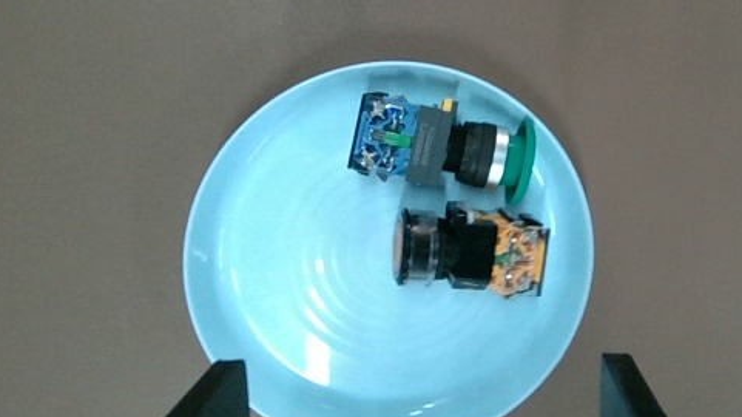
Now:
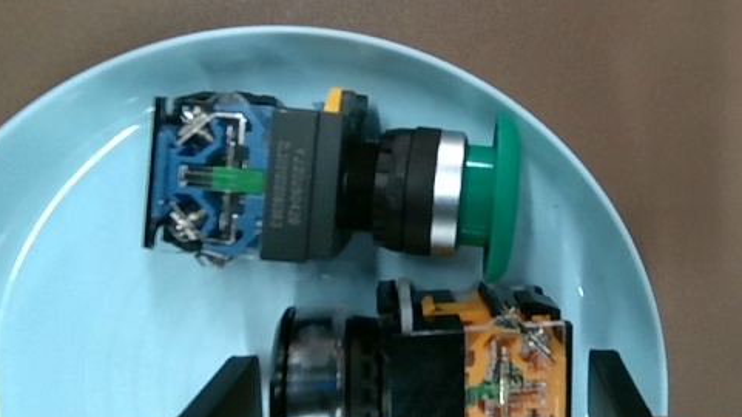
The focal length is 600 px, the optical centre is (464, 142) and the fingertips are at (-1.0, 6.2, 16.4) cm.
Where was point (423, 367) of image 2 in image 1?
[476, 242]
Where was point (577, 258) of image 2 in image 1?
[553, 199]
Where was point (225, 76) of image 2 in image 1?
[380, 80]
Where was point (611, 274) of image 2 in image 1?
[571, 208]
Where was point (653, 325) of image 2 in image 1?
[589, 237]
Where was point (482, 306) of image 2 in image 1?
[503, 218]
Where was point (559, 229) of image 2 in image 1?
[545, 183]
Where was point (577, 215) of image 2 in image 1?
[556, 176]
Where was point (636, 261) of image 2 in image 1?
[584, 205]
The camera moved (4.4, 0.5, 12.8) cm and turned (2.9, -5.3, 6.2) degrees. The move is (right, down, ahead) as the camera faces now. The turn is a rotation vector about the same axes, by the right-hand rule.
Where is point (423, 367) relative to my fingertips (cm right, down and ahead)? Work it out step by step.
Match in image 1: (476, 242)
Lens distortion: small
Without the rotation = (476, 242) rotated by (-2.9, 5.3, -6.2) degrees = (545, 269)
Disparity in x = 545 − 423 = 122 px
Pixels from centre = 545 − 464 = 81 px
Depth = (focal length × move right − pixels from centre × move ahead) ÷ disparity = (600 × 4.4 − 81 × 12.8) ÷ 122 = (2640 − 1036.8) ÷ 122 = 1603.2 ÷ 122 = 13.1 cm
Right of the camera = (x − centre x) × depth ÷ focal length = (423 − 464) × 13.1 ÷ 600 = -0.9 cm
Down from the camera = (y − centre y) × depth ÷ focal length = (367 − 142) × 13.1 ÷ 600 = 4.9 cm
From the fingertips = (right, down, depth) − fingertips = (-0.9, 4.9, 13.1) − (-1.0, 6.2, 16.4) = (0.1, -1.3, -3.3) cm
Between the fingers? maybe
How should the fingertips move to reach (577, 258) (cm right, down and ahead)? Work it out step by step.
Match in image 1: (553, 199)
Lens distortion: small
Without the rotation = (553, 199) rotated by (-2.9, 5.3, -6.2) degrees = (619, 218)
Disparity in x = 619 − 577 = 42 px
Pixels from centre = 619 − 464 = 155 px
Depth = (focal length × move right − pixels from centre × move ahead) ÷ disparity = (600 × 4.4 − 155 × 12.8) ÷ 42 = (2640 − 1984) ÷ 42 = 656 ÷ 42 = 15.6 cm
Right of the camera = (x − centre x) × depth ÷ focal length = (577 − 464) × 15.6 ÷ 600 = 2.9 cm
Down from the camera = (y − centre y) × depth ÷ focal length = (258 − 142) × 15.6 ÷ 600 = 3.0 cm
From the fingertips = (right, down, depth) − fingertips = (2.9, 3.0, 15.6) − (-1.0, 6.2, 16.4) = (3.9, -3.2, -0.8) cm
Between the fingers? no
